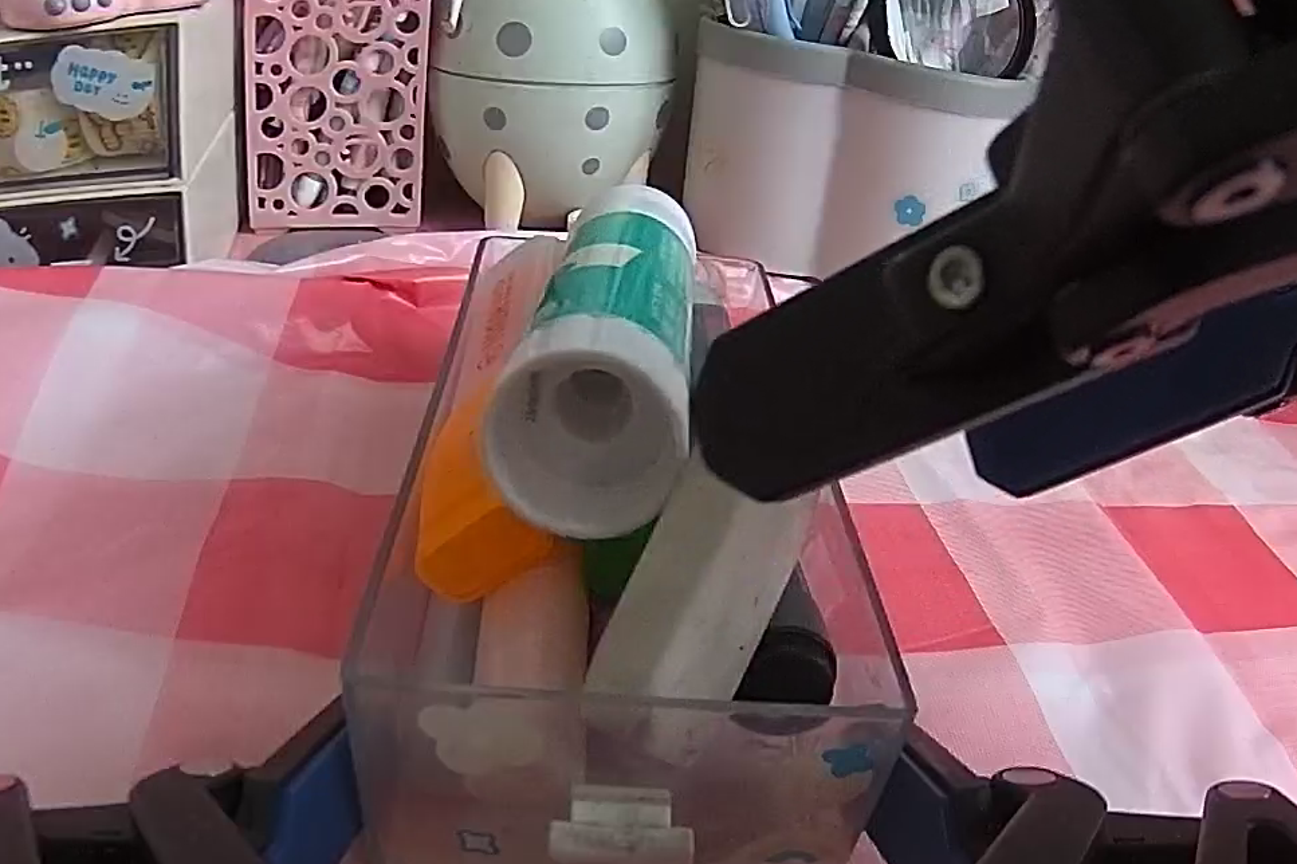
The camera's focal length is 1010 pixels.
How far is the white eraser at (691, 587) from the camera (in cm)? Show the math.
True size: about 1.8 cm
Opposite edges: (640, 562), (766, 624)
Size in pixels = sqrt((766 - 640)^2 + (624 - 562)^2) = 140 px
Distance = focal length * true size / size in pixels = 1010 * 1.8 / 140 = 13.0 cm
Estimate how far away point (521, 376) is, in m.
0.133
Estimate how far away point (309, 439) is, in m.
0.229
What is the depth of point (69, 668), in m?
0.156
